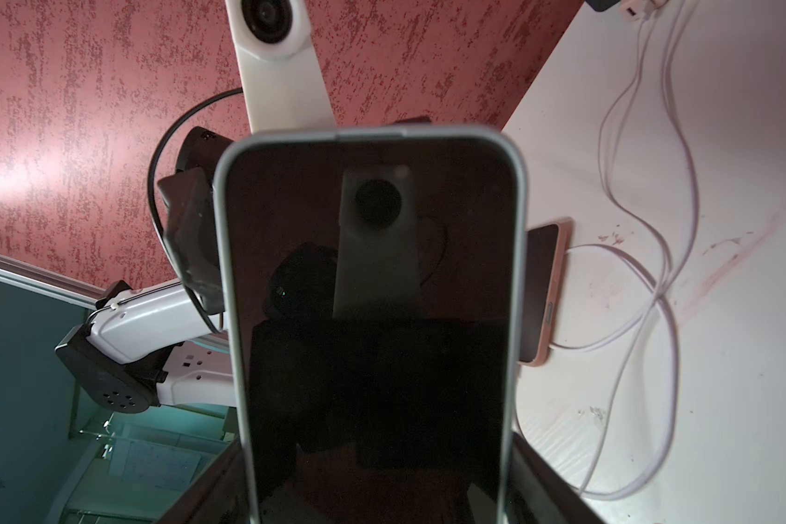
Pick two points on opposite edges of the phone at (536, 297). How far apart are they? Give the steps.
Actual size: about 14.7 cm
Edges: (524, 363), (550, 223)
Apparent size = sqrt((550 - 524)^2 + (363 - 223)^2) = 142 px
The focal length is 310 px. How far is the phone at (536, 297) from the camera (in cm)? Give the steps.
Distance = focal length * actual size / apparent size = 310 * 14.7 / 142 = 32.1 cm
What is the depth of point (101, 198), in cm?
59.2
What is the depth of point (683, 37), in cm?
30.4
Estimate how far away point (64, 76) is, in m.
0.491
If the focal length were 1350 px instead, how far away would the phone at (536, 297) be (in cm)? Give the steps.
Distance = focal length * actual size / apparent size = 1350 * 14.7 / 142 = 139.8 cm
